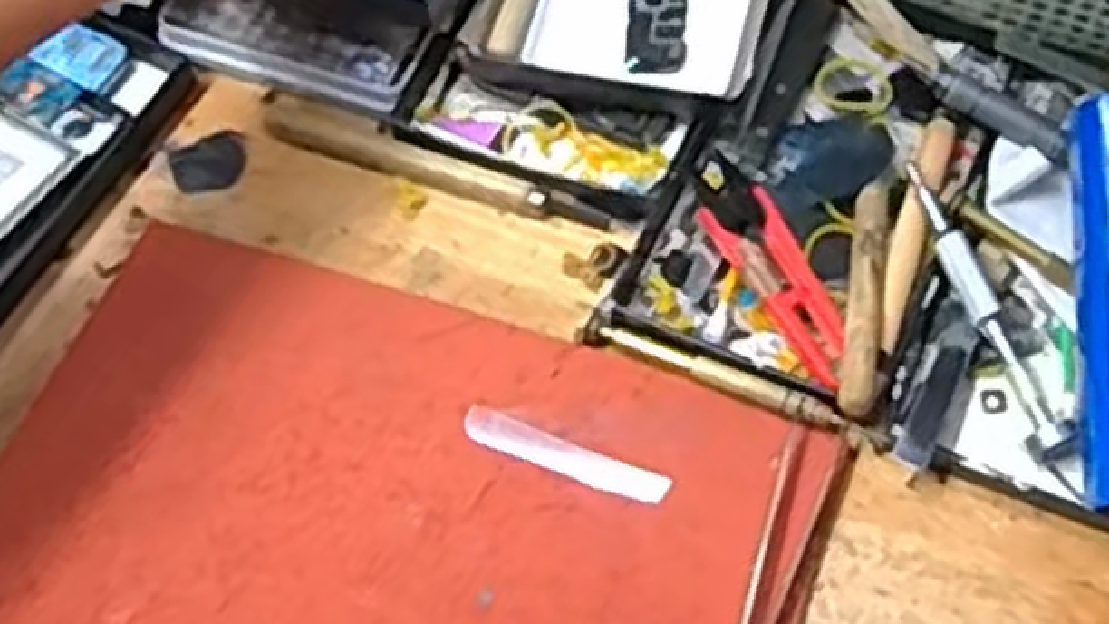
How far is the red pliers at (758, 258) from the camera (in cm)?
47.0
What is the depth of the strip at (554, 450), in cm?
44.3
